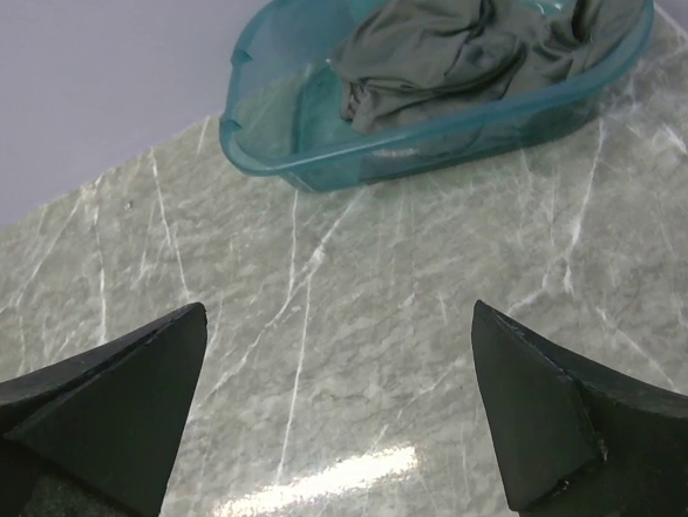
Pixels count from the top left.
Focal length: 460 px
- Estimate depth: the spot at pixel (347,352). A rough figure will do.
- 382 millimeters or so.
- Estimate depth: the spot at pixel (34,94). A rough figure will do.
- 533 millimeters or so.
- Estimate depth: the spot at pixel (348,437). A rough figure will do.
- 351 millimeters or so.
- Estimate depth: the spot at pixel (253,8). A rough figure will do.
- 501 millimeters or so.
